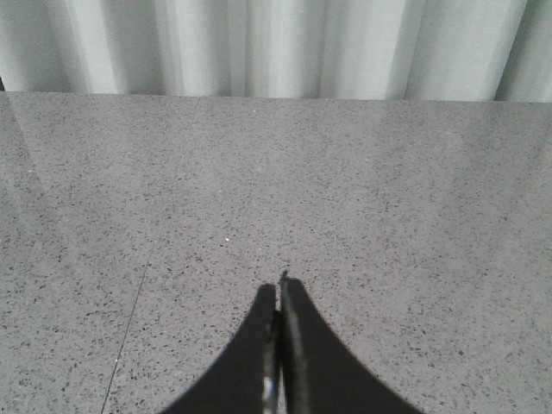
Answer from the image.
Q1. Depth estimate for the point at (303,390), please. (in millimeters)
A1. 68 mm

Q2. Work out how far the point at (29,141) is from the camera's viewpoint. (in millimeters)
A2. 510 mm

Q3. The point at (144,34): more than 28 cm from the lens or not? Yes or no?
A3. Yes

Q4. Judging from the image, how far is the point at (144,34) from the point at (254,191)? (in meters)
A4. 0.310 m

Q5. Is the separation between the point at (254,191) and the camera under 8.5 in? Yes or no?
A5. No

